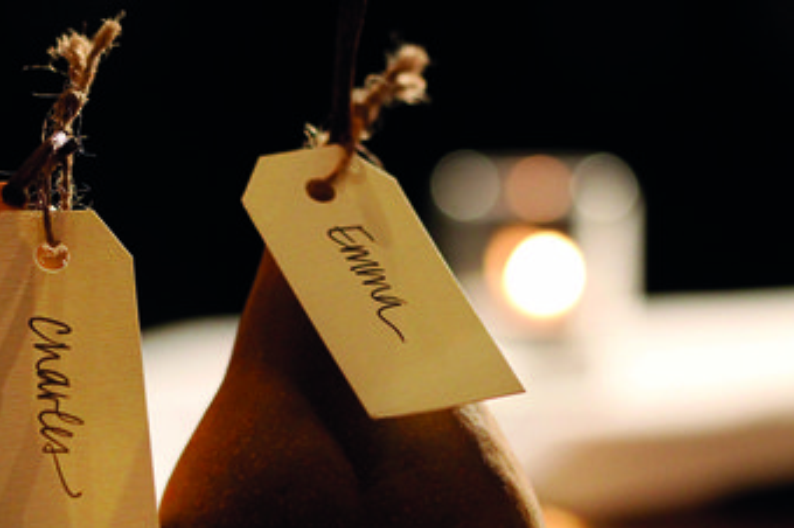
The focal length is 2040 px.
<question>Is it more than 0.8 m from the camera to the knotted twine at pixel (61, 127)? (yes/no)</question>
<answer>No.</answer>
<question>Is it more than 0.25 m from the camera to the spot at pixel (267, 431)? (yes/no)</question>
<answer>Yes.</answer>
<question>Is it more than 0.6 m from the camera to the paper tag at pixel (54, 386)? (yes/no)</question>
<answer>No.</answer>
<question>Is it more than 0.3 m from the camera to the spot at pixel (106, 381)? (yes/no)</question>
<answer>Yes.</answer>
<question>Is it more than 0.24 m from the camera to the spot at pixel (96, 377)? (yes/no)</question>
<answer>Yes.</answer>
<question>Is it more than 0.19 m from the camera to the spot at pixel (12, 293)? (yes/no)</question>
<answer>Yes.</answer>
